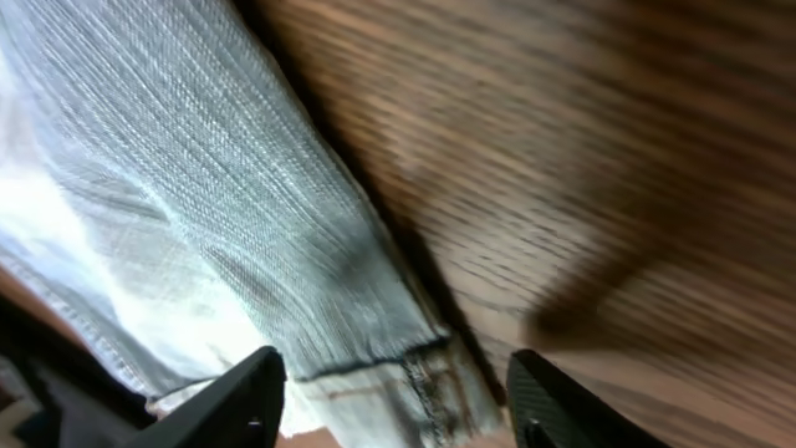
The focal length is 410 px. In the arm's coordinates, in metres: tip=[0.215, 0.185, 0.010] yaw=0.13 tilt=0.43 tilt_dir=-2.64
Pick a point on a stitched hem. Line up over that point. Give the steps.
Stitched hem: pixel (372, 355)
Going straight down, the gripper lands at: (414, 330)
Gap right in the picture: about -0.012 m
Gap up in the picture: about -0.013 m
Picture right, in the arm's axes = (cos(yaw), sin(yaw)) = (cos(0.13), sin(0.13)) = (0.992, 0.130)
Picture up, in the arm's axes = (-sin(yaw), cos(yaw)) = (-0.130, 0.992)
Move = gap right * picture right + gap up * picture up = -0.012 * (0.992, 0.130) + (-0.013) * (-0.130, 0.992) = (-0.010, -0.014) m
Target = tip + move = (0.215, 0.185) + (-0.010, -0.014) = (0.205, 0.171) m
Length of the move = sqrt((-0.010)^2 + (-0.014)^2) = 0.017 m
Lined up before moving (within 0.02 m)? 0.017 < 0.02, so yes
